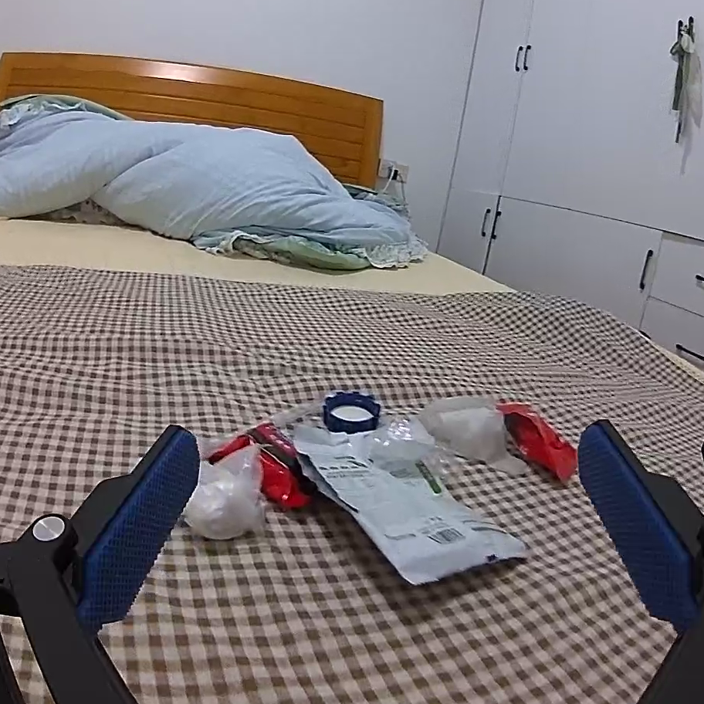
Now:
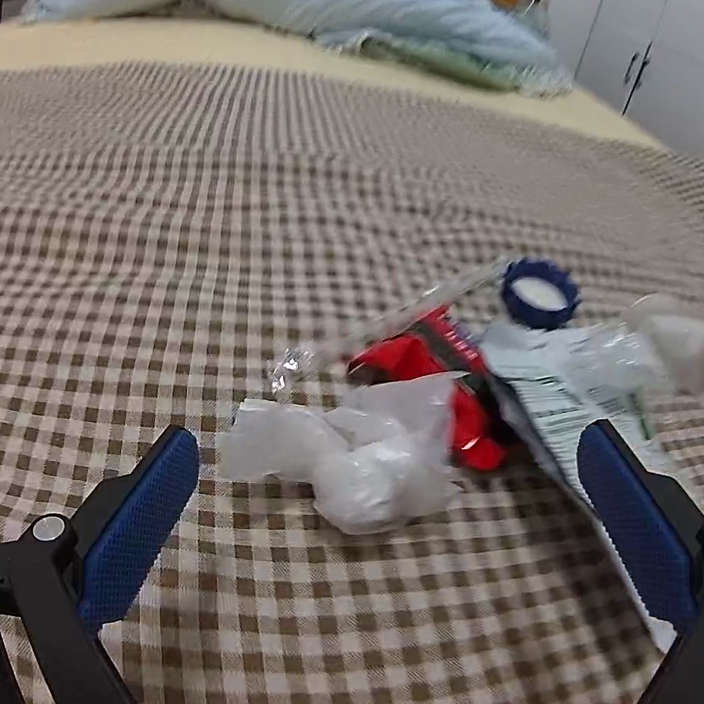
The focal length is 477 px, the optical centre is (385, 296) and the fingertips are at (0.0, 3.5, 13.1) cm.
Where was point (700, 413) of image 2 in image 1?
[494, 473]
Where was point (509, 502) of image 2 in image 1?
[318, 530]
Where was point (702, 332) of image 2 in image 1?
[483, 416]
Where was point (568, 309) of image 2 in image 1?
[372, 419]
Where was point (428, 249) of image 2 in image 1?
[271, 396]
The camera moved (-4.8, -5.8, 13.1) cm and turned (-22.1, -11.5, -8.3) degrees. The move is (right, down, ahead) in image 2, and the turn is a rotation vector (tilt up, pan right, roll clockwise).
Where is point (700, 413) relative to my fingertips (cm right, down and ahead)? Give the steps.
Same point in image 1: (494, 473)
Lens distortion: too large to triangulate
Depth by eye ≈ 25.9 cm
Right of the camera ≈ 20.9 cm
Down from the camera ≈ 7.8 cm
From the fingertips = (right, down, depth) - fingertips = (20.9, 7.8, 25.9) - (0.0, 3.5, 13.1) = (20.9, 4.3, 12.8) cm
Would the fingertips close on that exact spot? no
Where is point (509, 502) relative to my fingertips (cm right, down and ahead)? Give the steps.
Same point in image 1: (318, 530)
Lens distortion: large, but it has little effect on this depth
With the camera's turn undone = (318, 530) rotated by (22.1, 11.5, 8.3) degrees = (400, 324)
Disparity in y = 324 - 502 = -178 px
Pixels from centre = 324 - 296 = 28 px
Depth = (focal length · move down - pixels from centre · move ahead) / disparity = (477 · (-5.8) - 28 · 13.1) / (-178) = (-2766.6 - 366.8) / (-178) = -3133.4 / (-178) = 17.6 cm
Right of the camera ≈ 5.0 cm
Down from the camera ≈ 8.4 cm
From the fingertips = (right, down, depth) - fingertips = (5.0, 8.4, 17.6) - (0.0, 3.5, 13.1) = (5.0, 4.9, 4.5) cm
Would the fingertips close on that exact spot? no
